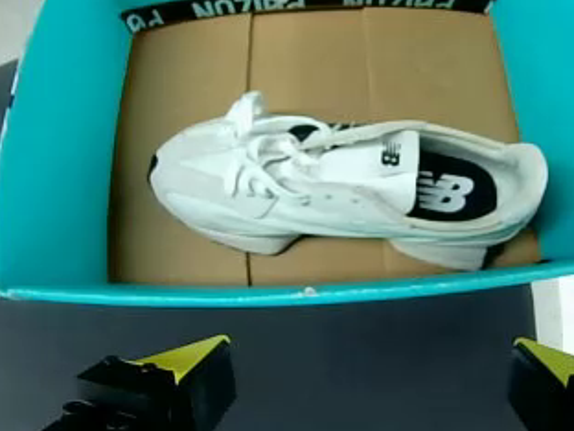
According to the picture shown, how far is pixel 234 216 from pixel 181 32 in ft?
0.770

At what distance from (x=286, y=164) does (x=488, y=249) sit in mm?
182

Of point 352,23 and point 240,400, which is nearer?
point 240,400

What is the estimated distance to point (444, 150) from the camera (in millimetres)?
259

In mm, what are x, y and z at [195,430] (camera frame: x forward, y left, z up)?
(85, 25, -52)

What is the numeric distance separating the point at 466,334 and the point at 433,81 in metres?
0.232

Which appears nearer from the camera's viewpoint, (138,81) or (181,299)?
(181,299)

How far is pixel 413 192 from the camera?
212 mm

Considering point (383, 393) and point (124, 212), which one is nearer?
point (383, 393)

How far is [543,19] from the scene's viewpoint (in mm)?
237

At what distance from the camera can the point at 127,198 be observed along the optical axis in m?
0.348

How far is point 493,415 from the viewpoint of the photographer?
0.903 feet

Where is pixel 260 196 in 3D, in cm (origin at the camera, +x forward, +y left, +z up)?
(25.1, 1.7, 1.2)

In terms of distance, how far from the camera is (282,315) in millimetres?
317

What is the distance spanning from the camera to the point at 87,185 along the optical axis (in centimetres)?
31.4

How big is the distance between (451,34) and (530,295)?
0.882 ft

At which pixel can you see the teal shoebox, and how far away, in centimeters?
[317,269], 31.5 centimeters

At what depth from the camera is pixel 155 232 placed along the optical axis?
337mm
